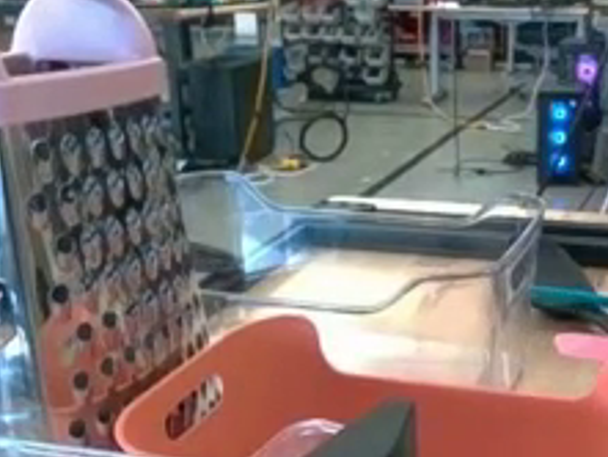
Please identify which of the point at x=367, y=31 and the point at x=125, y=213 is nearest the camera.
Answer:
The point at x=125, y=213
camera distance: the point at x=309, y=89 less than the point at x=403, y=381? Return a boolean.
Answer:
False
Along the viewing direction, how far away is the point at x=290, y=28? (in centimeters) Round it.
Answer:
434 cm
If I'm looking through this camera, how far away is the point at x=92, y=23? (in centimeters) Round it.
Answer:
39 cm
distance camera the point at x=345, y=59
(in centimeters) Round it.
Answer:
437 cm
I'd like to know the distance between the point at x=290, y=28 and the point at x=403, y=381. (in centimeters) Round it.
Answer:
407 cm
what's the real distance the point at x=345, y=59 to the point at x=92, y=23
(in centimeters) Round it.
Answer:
405 cm
